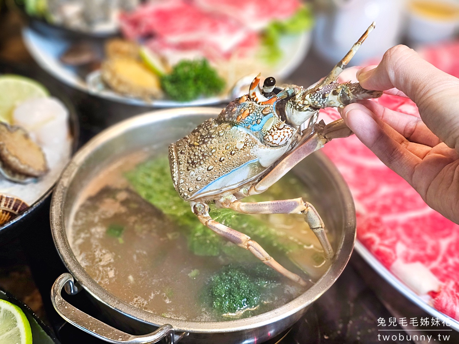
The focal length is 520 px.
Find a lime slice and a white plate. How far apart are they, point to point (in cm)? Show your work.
Lime slice: at (152, 61), depth ~ 51.3 cm
White plate: at (70, 75), depth ~ 51.7 cm
Offset across the image ~ 8.3 cm
Depth offset = 51.7 - 51.3 = 0.4 cm
Distance = sqrt(offset across the image**2 + depth offset**2) = sqrt(8.3**2 + 0.4**2) = 8.3 cm
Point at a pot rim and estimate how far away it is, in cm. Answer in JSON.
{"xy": [174, 322], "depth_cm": 30.0}
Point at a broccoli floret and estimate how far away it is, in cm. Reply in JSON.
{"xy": [192, 80], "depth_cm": 48.9}
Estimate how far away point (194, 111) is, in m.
0.397
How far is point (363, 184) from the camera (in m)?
0.431
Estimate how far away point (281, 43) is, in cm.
58.2
